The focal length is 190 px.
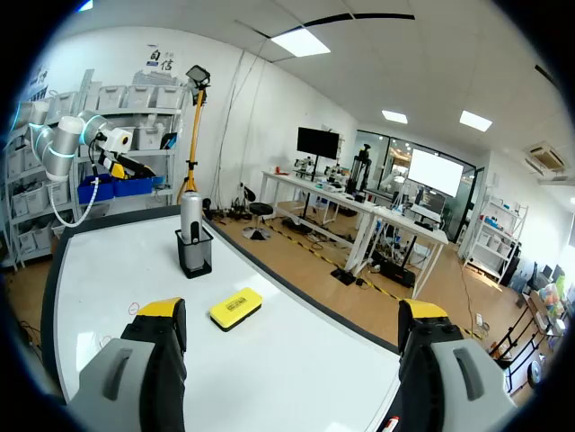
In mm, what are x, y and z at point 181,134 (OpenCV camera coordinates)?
(-1409, -1095, 1940)

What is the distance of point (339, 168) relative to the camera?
9.710 ft

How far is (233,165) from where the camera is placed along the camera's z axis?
273.6 centimetres

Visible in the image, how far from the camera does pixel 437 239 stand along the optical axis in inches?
49.93

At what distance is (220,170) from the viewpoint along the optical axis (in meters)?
2.605

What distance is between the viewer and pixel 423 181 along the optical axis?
1.640 metres

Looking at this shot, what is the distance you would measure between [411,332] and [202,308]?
1.232 ft

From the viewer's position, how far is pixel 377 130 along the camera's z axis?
505.0 centimetres

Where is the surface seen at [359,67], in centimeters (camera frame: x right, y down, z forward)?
(102.8, -232.0, 205.2)

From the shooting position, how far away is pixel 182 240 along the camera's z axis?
371 mm

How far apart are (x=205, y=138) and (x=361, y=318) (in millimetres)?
2758

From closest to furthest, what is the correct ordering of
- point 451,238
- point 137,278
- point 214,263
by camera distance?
1. point 137,278
2. point 214,263
3. point 451,238

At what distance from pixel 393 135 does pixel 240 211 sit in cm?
500.9

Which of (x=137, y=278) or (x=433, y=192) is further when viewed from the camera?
(x=433, y=192)

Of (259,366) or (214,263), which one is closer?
(259,366)

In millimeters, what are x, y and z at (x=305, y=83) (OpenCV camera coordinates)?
(259, -2796, 3128)

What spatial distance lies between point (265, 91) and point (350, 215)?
3113 millimetres

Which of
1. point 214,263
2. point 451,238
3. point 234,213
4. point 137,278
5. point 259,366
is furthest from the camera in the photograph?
point 451,238

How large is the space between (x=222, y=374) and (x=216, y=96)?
111.92 inches

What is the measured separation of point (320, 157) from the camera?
415.6cm

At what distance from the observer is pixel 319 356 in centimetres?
27.3

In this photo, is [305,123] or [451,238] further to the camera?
[451,238]

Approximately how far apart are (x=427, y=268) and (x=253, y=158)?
10.648ft
